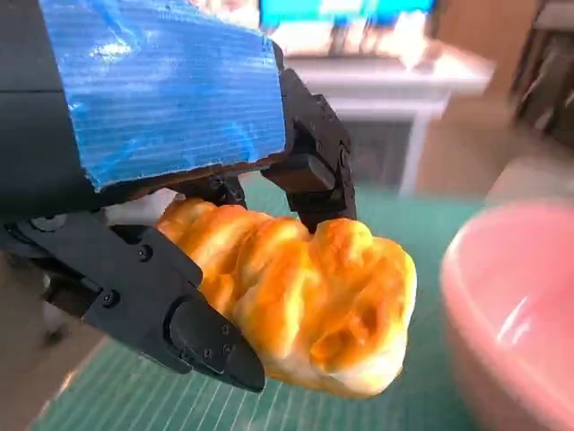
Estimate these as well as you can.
**Question:** Say the depth of the point at 465,39.
**Answer:** 3.4 meters.

**Question:** The point at 543,263 and the point at 431,156: how much farther off is the second one?
**Answer:** 2.2 meters.

**Question:** Is the camera closer to the point at 457,140 than to the point at 510,44? Return a boolean.
**Answer:** True

**Question:** Identify the one closer to the camera: the point at 467,344 or the point at 431,366.
**Answer:** The point at 467,344.

**Question:** How far is it from the point at 467,344 over to the point at 431,366?
**Answer:** 0.1 meters.

